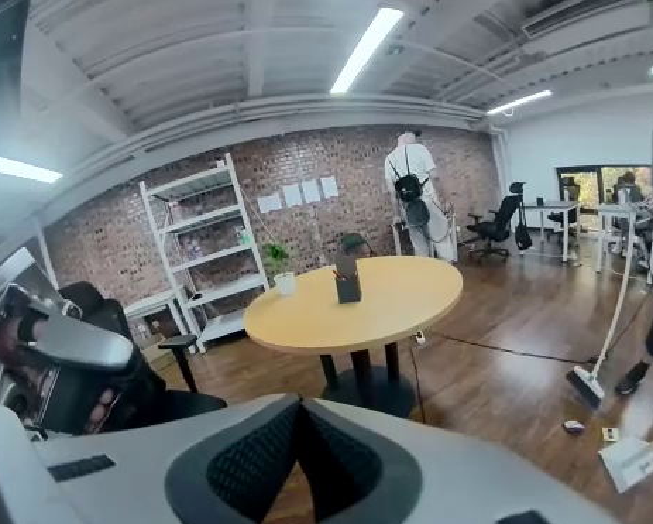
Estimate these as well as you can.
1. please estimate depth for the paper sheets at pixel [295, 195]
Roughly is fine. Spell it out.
Two hundred seventy-four centimetres.
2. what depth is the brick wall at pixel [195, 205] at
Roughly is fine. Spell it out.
Two hundred thirty-four centimetres.
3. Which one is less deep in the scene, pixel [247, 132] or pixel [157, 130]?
Pixel [157, 130].
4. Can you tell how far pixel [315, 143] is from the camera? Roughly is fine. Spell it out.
Two hundred seventy-seven centimetres.
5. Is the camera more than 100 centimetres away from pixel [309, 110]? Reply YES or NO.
YES.
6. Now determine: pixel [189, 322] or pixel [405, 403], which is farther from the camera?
Pixel [189, 322].
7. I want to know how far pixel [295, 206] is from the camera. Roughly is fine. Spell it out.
Two hundred seventy-six centimetres.
